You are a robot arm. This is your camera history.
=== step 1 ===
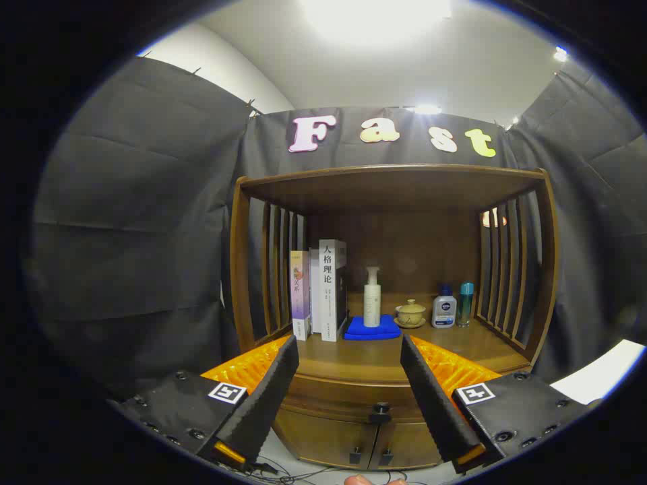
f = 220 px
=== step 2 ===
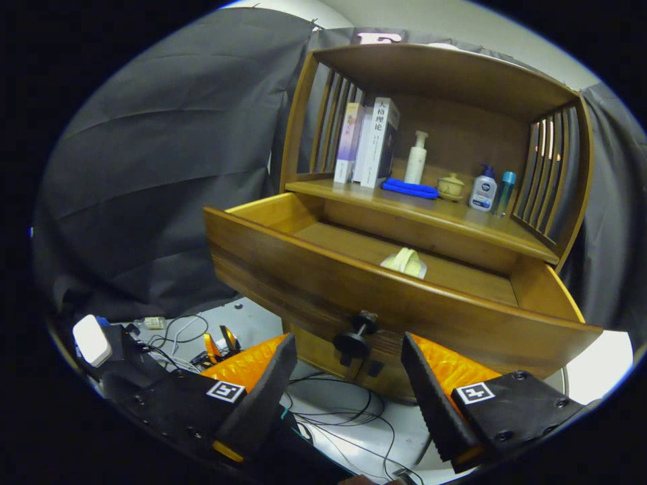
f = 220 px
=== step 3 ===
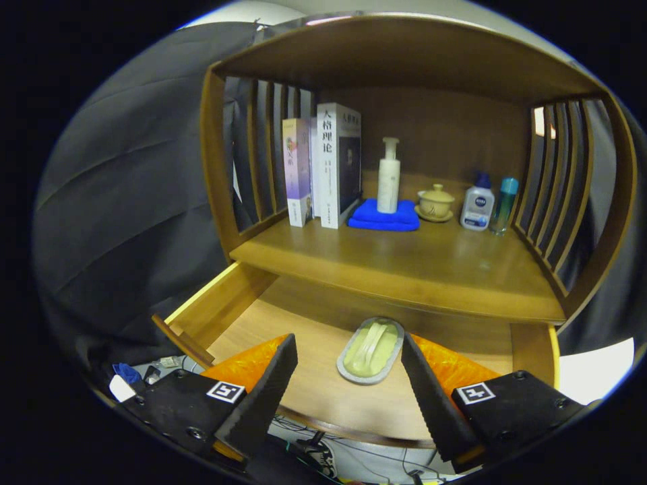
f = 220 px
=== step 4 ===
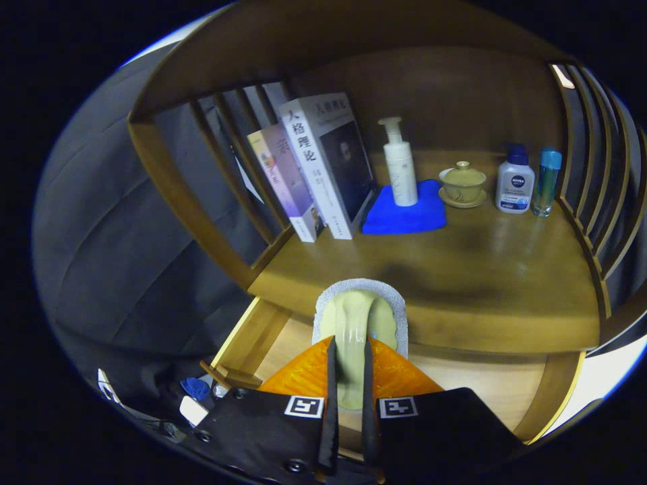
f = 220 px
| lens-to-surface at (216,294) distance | 35 inches |
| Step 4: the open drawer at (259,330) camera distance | 14 inches |
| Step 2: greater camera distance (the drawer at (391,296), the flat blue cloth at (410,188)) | the flat blue cloth |
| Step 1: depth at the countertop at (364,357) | 14 inches |
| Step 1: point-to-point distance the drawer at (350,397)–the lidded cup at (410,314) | 12 inches |
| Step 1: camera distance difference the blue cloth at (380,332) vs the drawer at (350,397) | 8 inches |
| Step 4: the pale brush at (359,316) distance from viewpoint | 6 inches |
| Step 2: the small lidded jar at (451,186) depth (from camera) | 19 inches |
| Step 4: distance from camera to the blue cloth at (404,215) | 14 inches |
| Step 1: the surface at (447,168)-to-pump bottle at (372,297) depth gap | 11 inches |
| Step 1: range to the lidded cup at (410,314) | 20 inches |
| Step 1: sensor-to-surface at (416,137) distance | 41 inches |
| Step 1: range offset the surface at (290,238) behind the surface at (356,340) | 7 inches |
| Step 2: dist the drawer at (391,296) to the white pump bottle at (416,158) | 19 inches |
